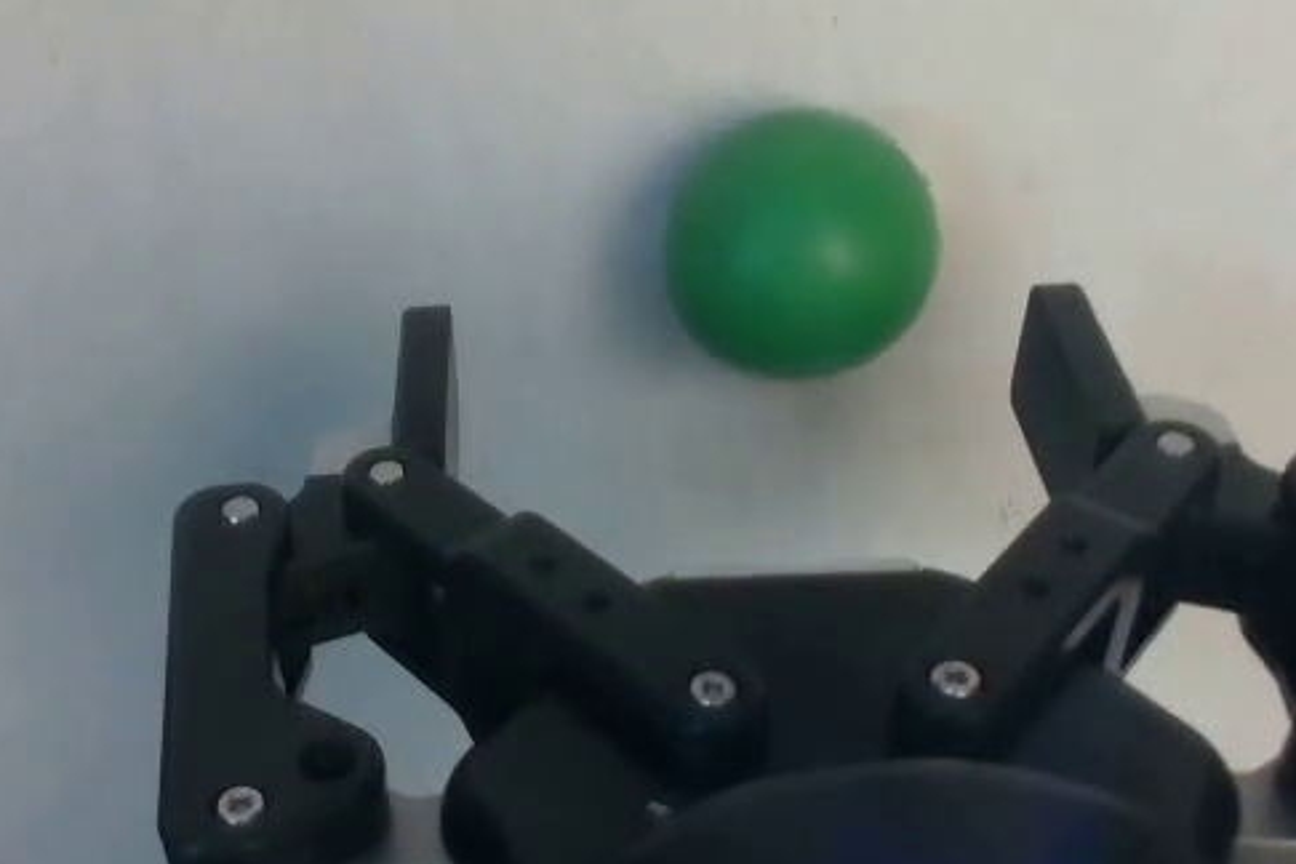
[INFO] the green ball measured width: 0.043m
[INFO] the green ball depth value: 0.250m
